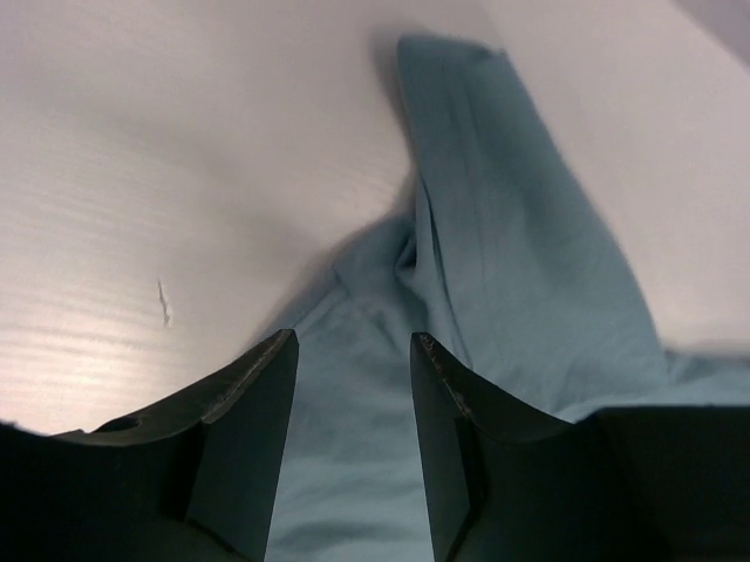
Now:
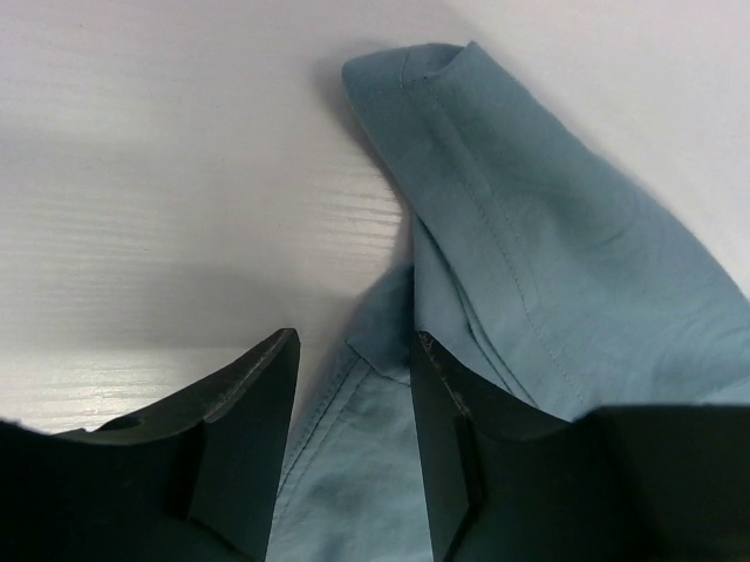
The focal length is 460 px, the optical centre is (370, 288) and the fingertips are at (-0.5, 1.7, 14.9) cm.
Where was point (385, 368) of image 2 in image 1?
[359, 297]
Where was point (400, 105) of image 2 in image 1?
[434, 82]
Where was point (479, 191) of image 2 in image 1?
[474, 170]
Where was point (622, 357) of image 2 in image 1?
[547, 347]
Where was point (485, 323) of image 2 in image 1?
[449, 281]
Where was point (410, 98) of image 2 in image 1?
[444, 79]
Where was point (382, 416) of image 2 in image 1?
[345, 337]
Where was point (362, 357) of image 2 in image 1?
[342, 283]
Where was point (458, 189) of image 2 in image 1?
[459, 163]
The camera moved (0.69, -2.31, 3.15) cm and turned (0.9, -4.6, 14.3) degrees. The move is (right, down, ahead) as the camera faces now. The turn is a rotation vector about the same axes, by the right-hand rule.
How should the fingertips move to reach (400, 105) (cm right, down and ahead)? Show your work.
Match in image 1: (434, 82)
Lens distortion: small
Without the rotation = (434, 82) rotated by (-0.9, 4.6, -14.3) degrees = (419, 75)
Shift in y = 75 - 105 = -30 px
Pixels from centre = 75 - 288 = -213 px
Depth = (focal length · move down - pixels from centre · move ahead) / shift = (460 · (-2.31) - (-213) · 3.15) / (-30) = (-1062.6 - (-670.95)) / (-30) = -391.65 / (-30) = 13.1 cm
Right of the camera = (x - centre x) · depth / focal length = (400 - 370) · 13.1 / 460 = 0.9 cm
Down from the camera = (y - centre y) · depth / focal length = (105 - 288) · 13.1 / 460 = -5.2 cm
Offset = (right, down, depth) - fingertips = (0.9, -5.2, 13.1) - (-0.5, 1.7, 14.9) = (1.4, -6.9, -1.8) cm
Between the fingers? no
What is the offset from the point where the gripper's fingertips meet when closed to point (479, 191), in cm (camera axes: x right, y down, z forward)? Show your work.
Match in image 1: (474, 170)
Lens distortion: small
Without the rotation = (474, 170) rotated by (-0.9, 4.6, -14.3) degrees = (480, 149)
Shift in y = 149 - 191 = -42 px
Pixels from centre = 149 - 288 = -139 px
Depth = (focal length · move down - pixels from centre · move ahead) / shift = (460 · (-2.31) - (-139) · 3.15) / (-42) = (-1062.6 - (-437.85)) / (-42) = -624.75 / (-42) = 14.9 cm
Right of the camera = (x - centre x) · depth / focal length = (479 - 370) · 14.9 / 460 = 3.5 cm
Down from the camera = (y - centre y) · depth / focal length = (191 - 288) · 14.9 / 460 = -3.1 cm
Offset = (right, down, depth) - fingertips = (3.5, -3.1, 14.9) - (-0.5, 1.7, 14.9) = (4.0, -4.8, 0.0) cm
Between the fingers? no
